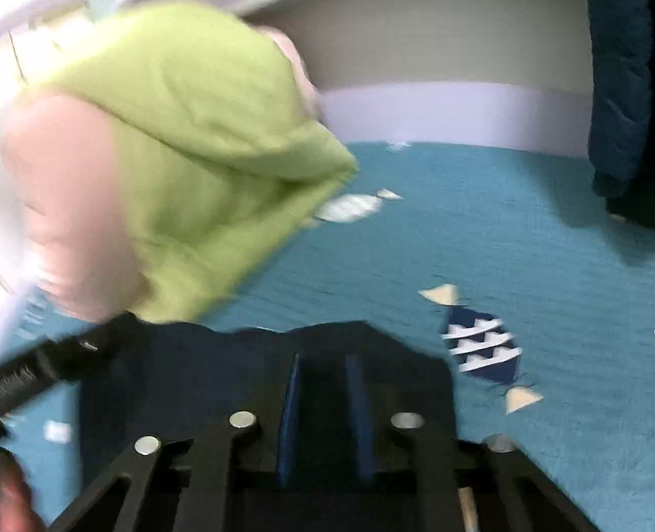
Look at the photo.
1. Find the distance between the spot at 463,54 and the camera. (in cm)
47.1 centimetres
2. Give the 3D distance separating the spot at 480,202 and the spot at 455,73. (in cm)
32.1 centimetres
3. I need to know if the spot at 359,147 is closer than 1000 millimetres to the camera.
yes
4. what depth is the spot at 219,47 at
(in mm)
337 millimetres
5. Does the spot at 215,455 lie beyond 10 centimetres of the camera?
no
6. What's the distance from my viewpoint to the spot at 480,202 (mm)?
403 millimetres
